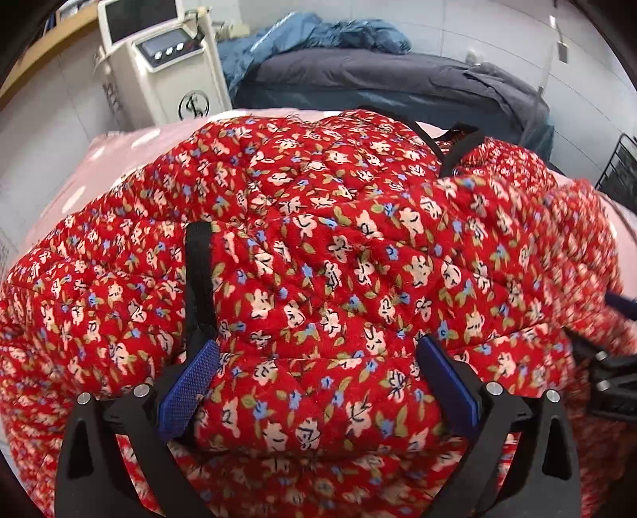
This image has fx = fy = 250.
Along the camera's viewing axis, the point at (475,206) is 0.10 m out.
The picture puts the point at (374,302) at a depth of 0.10 m.
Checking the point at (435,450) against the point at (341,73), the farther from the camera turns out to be the point at (341,73).
